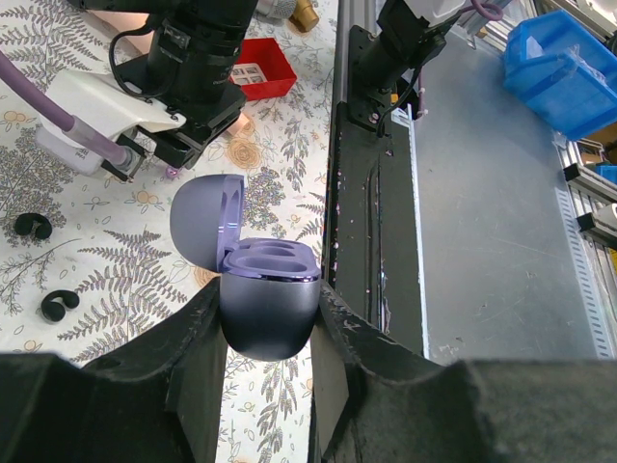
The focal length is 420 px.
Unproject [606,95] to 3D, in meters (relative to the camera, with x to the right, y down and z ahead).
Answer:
(0.546, -0.251, 0.806)

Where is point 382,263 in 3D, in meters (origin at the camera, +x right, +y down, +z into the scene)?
(0.085, 0.038, 0.496)

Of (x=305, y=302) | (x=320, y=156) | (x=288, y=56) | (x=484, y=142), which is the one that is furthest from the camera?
(x=484, y=142)

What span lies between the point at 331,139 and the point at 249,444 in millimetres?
381

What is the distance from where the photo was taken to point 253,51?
51.1 cm

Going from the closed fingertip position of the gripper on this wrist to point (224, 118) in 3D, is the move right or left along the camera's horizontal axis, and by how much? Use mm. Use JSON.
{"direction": "left", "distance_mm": 49}

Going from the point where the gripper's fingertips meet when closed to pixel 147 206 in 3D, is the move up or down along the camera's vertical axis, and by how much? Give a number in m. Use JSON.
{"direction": "up", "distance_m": 0.043}

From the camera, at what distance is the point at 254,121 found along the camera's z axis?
1.602 feet

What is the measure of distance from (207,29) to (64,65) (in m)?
0.23

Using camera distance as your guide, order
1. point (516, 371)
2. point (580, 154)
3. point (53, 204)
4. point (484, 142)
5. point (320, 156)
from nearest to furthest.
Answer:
point (516, 371), point (53, 204), point (320, 156), point (484, 142), point (580, 154)

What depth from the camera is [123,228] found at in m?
0.36

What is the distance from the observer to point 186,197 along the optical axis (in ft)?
0.37

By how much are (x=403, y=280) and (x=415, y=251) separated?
0.05 m

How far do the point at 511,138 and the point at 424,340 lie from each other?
48.4 cm

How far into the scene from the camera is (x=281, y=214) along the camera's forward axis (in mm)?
454

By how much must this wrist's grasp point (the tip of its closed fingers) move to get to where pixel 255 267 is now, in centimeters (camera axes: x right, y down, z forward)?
(0.1, -1.1, -4.1)

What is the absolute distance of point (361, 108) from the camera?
0.58 metres

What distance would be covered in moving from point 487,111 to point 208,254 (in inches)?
31.02

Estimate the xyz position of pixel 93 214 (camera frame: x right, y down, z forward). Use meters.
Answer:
(-0.189, -0.015, 0.348)

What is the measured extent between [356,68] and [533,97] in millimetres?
439

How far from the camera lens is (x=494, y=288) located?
0.58m

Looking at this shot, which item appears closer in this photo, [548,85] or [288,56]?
[288,56]

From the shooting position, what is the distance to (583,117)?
85.5 centimetres

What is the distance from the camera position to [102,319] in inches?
12.61

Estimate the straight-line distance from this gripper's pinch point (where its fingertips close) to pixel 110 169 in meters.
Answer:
0.14

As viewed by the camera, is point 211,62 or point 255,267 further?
point 211,62

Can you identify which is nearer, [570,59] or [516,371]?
[516,371]
